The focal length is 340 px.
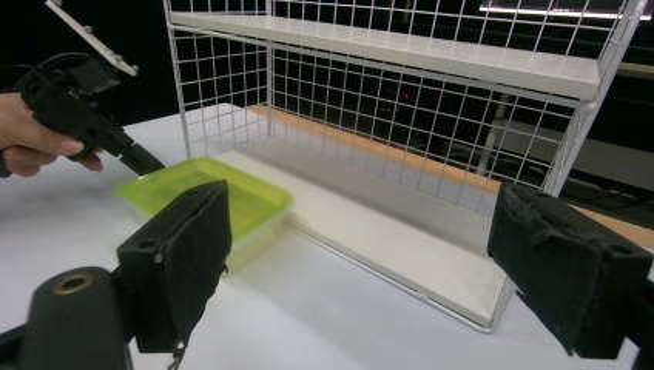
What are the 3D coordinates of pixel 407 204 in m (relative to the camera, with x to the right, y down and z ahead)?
(0.099, 0.024, 0.409)

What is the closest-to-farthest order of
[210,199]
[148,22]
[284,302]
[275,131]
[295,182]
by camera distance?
1. [210,199]
2. [284,302]
3. [295,182]
4. [275,131]
5. [148,22]

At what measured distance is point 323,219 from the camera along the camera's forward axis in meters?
0.37

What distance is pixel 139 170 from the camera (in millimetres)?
362

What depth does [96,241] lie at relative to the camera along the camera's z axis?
33.2cm

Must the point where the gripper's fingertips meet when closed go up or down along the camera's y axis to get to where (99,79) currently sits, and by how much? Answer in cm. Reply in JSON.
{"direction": "up", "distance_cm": 11.0}

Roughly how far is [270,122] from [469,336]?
0.42 metres

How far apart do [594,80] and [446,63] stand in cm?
8.5

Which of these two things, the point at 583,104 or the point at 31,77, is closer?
the point at 583,104

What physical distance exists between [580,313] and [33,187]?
0.53 meters

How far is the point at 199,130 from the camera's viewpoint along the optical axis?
23.83 inches

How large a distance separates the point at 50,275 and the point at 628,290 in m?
0.38

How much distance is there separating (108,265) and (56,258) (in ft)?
0.17

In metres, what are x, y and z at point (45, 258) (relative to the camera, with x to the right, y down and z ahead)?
(-0.259, 0.068, 0.306)

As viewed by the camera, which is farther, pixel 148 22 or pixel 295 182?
pixel 148 22

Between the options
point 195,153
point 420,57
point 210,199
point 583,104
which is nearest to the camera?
point 210,199

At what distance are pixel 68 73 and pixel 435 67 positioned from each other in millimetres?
332

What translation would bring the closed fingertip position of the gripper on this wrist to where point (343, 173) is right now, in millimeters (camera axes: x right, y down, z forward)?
(14, -22, 353)

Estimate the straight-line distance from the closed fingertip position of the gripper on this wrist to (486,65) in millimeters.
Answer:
165

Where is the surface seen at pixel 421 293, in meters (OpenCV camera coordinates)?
(0.084, 0.097, 0.296)

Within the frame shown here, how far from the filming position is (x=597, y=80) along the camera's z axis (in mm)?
193

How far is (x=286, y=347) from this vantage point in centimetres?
24.8

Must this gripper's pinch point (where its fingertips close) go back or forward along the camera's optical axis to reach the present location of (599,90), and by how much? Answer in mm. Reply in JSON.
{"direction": "forward", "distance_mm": 69}

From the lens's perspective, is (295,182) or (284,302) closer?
(284,302)

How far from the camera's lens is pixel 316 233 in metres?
0.35

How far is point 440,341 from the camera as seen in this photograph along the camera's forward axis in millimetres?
261

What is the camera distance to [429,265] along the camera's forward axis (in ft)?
1.04
